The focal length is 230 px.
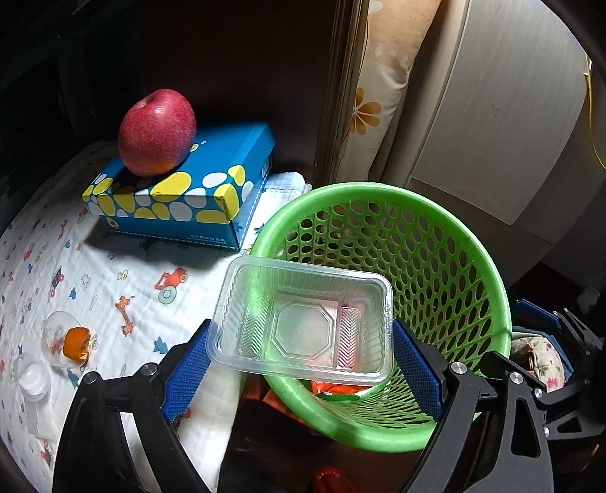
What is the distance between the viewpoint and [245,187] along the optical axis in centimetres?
20.8

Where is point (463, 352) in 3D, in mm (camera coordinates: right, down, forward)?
(188, 110, 209)

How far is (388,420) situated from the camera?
151mm

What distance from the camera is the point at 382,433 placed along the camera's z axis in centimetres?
11.4

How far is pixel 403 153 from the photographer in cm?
56.3

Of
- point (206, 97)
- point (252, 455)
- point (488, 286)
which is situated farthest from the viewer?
point (252, 455)

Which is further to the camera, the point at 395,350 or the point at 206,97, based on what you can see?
the point at 206,97

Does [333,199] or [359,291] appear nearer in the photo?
[359,291]

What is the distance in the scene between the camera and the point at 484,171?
0.401 meters

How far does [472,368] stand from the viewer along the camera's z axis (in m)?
0.171

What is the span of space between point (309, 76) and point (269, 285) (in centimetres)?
23.7

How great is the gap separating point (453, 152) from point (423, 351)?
0.520 meters

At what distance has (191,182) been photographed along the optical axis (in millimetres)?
184

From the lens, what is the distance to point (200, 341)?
0.092 m

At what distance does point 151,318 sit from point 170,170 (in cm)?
15.1

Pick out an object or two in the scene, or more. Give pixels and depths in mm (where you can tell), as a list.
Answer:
- clear plastic tray [303, 322]
- green basket [470, 266]: 229 mm

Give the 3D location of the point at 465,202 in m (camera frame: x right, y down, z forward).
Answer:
(0.430, -0.146, 0.491)

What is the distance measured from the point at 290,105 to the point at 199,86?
0.134 meters
